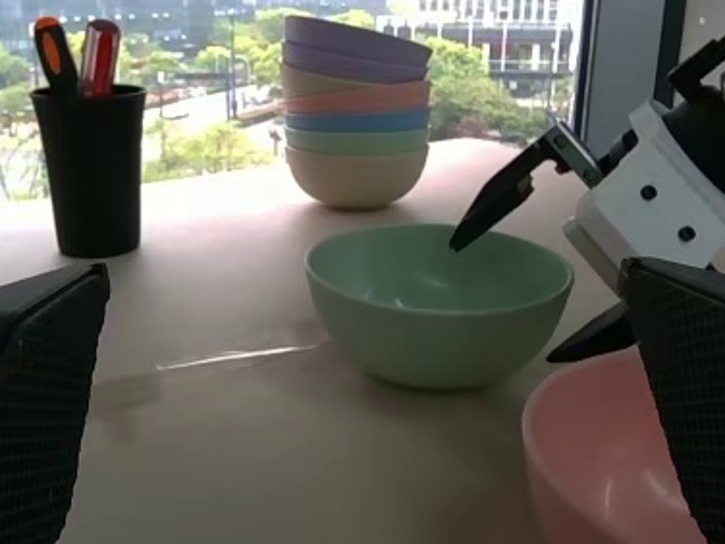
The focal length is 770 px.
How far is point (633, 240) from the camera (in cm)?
29.8
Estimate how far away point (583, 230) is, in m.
0.317
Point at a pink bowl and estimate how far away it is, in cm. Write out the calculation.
Pixel: (409, 95)
Endpoints: (288, 108), (428, 94)
Span in pixels = √((428 − 288)² + (108 − 94)²) = 141 px
Physical span ≈ 11.9 cm
Depth = focal length × physical span ÷ span in pixels = 770 × 11.9 ÷ 141 = 65.0 cm
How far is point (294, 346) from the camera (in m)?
0.402
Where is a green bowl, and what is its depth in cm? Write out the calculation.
Pixel: (427, 317)
Endpoints: (315, 306), (563, 306)
Span in pixels = 563 − 315 = 248 px
Physical span ≈ 11.1 cm
Depth = focal length × physical span ÷ span in pixels = 770 × 11.1 ÷ 248 = 34.5 cm
